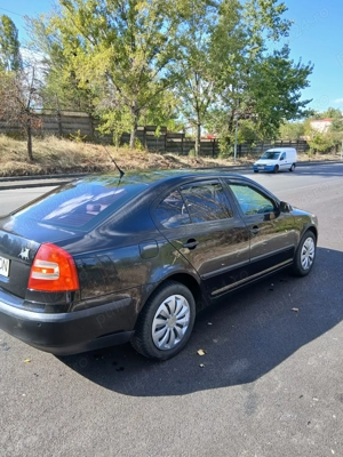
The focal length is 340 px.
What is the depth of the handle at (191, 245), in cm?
272.0
